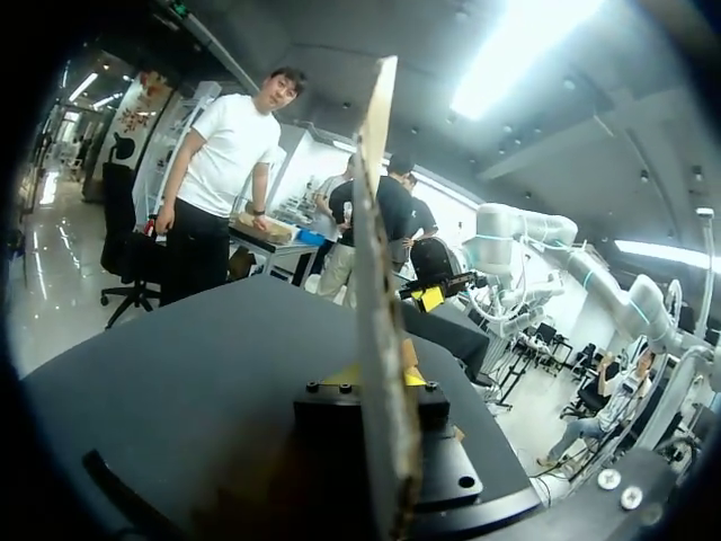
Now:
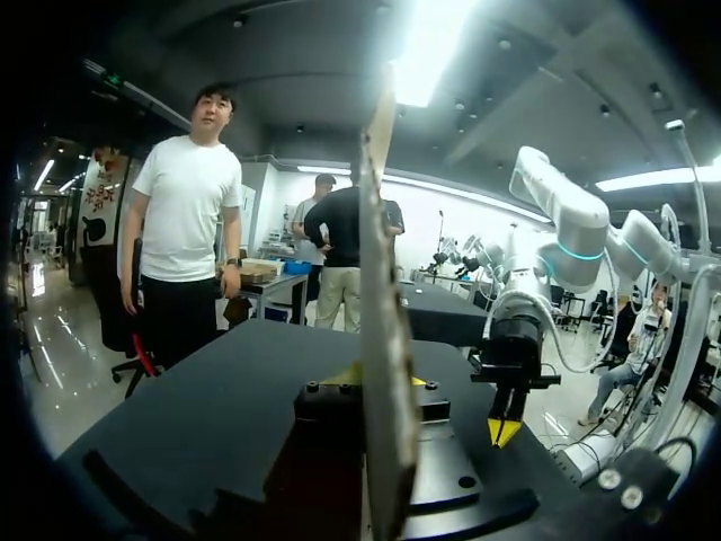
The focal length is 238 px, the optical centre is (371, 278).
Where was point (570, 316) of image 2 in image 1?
[554, 359]
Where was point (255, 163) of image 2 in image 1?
[293, 127]
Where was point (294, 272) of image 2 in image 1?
[307, 241]
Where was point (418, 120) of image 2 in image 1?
[464, 130]
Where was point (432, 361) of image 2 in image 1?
[432, 361]
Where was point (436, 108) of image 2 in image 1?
[485, 124]
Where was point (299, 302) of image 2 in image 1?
[302, 272]
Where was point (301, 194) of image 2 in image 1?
[331, 169]
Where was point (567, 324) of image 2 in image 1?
[549, 365]
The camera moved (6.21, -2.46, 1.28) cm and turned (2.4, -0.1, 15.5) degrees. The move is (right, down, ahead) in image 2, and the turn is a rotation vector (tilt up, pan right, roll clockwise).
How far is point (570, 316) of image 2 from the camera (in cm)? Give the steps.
Same point in image 1: (554, 359)
Lens distortion: too large to triangulate
Depth ≈ 360.7 cm
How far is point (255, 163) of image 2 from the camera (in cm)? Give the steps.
Same point in image 1: (293, 127)
Lens distortion: too large to triangulate
Depth ≈ 380.6 cm
